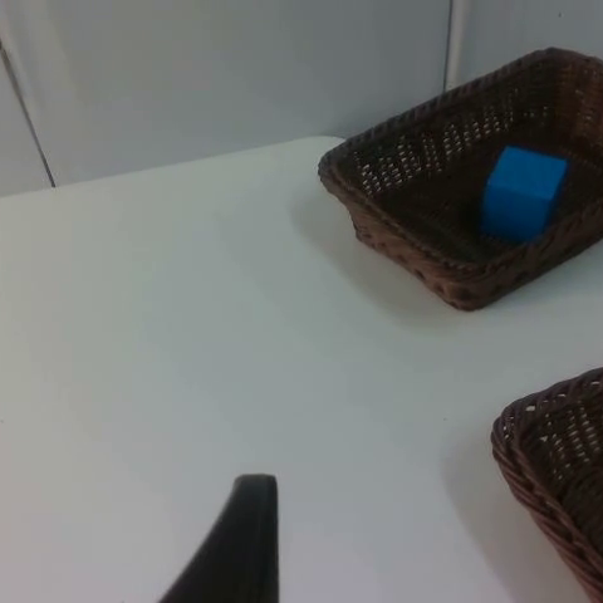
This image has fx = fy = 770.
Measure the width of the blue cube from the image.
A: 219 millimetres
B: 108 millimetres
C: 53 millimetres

C

